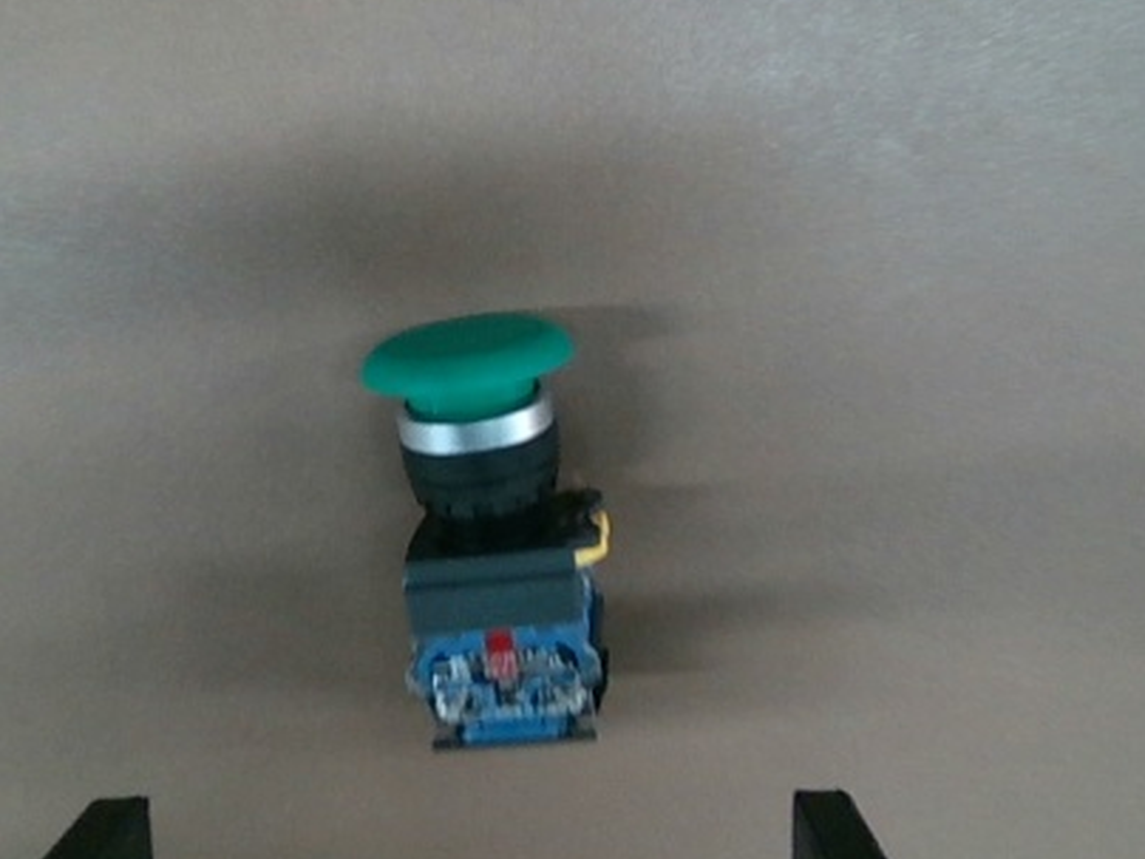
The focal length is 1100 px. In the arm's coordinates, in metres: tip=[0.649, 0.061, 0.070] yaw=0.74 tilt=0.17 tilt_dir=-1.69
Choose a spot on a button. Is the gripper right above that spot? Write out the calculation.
Button: at (480, 557)
Spot straight below the gripper: (516, 679)
Offset right in the picture ≈ -0.005 m
Offset up in the picture ≈ 0.024 m
Picture right, in the arm's axes = (cos(yaw), sin(yaw)) = (cos(0.74), sin(0.74)) = (0.738, 0.674)
Picture up, in the arm's axes = (-sin(yaw), cos(yaw)) = (-0.674, 0.738)
Move = offset right × picture right + offset up × picture up = -0.005 × (0.738, 0.674) + 0.024 × (-0.674, 0.738) = (-0.020, 0.014) m
New position = tip + move = (0.649, 0.061) + (-0.020, 0.014) = (0.629, 0.075) m
Distance to move = √((-0.020)² + 0.014²) = 0.024 m
Lined up (within 0.02 m)? 0.024 ≥ 0.02, so no
